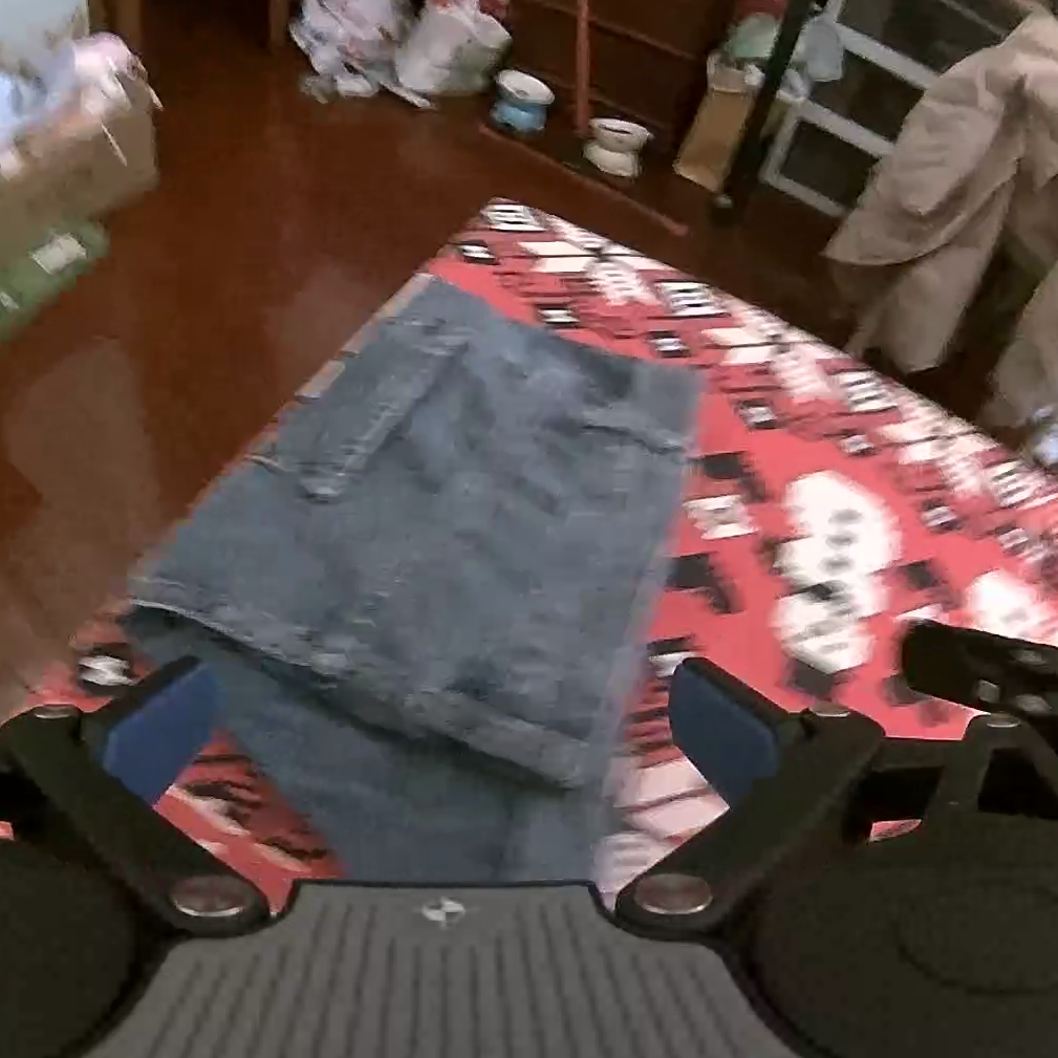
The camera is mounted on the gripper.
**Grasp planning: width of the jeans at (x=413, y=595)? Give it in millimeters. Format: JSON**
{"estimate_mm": 185}

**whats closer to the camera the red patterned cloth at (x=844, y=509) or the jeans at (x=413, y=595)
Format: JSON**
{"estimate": "jeans"}

